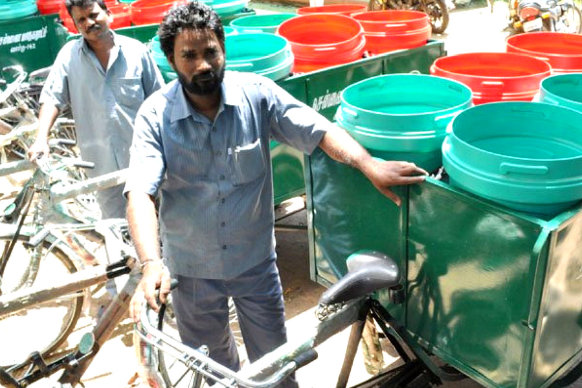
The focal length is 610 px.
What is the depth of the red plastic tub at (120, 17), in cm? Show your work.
Endpoints: (117, 3), (122, 28)
Physical size ≈ 23.3 cm
Size in the image = sqrt((122 - 117)^2 + (28 - 3)^2) = 25 px
Depth = focal length * physical size / size in the image = 610 * 23.3 / 25 = 568.5 cm
